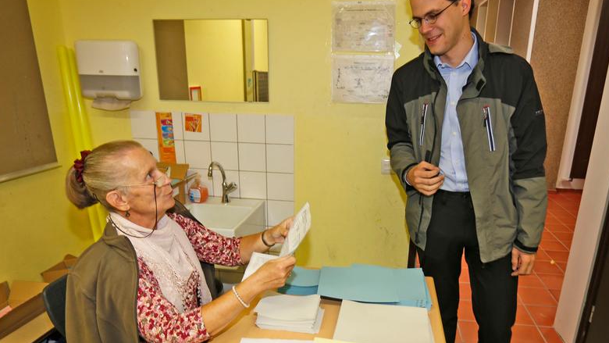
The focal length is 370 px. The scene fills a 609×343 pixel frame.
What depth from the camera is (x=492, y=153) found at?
4.64ft

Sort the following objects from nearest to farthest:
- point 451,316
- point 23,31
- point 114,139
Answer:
point 451,316, point 23,31, point 114,139

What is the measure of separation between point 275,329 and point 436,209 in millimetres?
854

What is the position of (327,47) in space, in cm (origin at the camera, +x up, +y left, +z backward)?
(74, -14, -221)

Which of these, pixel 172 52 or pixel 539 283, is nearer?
pixel 172 52

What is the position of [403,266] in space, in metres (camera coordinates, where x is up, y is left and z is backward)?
(-0.64, -0.67, -2.49)

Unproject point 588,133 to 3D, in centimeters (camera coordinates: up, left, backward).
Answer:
(47, -354, -453)

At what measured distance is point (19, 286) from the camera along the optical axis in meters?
2.11

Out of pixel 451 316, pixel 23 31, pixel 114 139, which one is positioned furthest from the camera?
pixel 114 139

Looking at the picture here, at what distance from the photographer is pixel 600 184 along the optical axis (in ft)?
6.23

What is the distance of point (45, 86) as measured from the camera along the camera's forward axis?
230 centimetres

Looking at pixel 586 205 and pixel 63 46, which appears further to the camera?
pixel 63 46

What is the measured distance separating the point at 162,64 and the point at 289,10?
894 mm

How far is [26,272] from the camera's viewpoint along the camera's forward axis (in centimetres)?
223

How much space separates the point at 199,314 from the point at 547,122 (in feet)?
17.0

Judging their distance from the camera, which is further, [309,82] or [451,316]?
[309,82]

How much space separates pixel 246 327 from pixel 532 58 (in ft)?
16.2

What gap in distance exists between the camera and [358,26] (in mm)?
2152

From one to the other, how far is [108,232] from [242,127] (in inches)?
52.1

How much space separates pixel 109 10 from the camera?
2.35 meters

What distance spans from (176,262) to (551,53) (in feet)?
16.6

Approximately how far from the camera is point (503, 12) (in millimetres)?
5237

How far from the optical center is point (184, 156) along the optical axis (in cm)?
254
